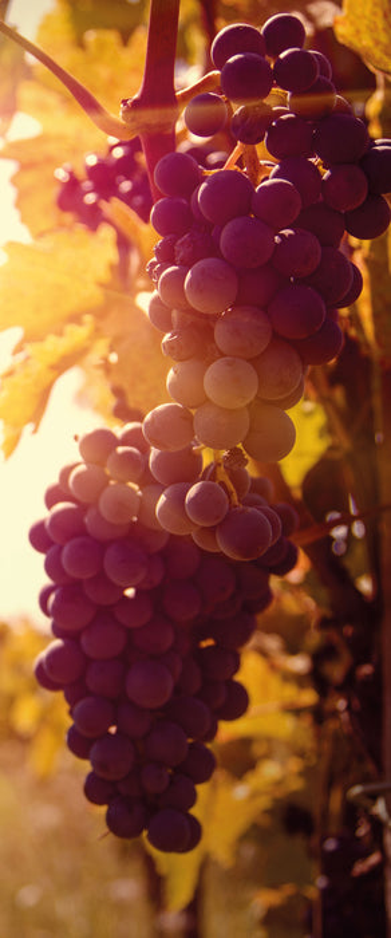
How long is the grape bunch near (146, 630) please?
Answer: I make the grape bunch near (146, 630) about 127 millimetres.
how far away is the grape bunch near (146, 630) from the camera in this shot
Answer: Around 300 millimetres.
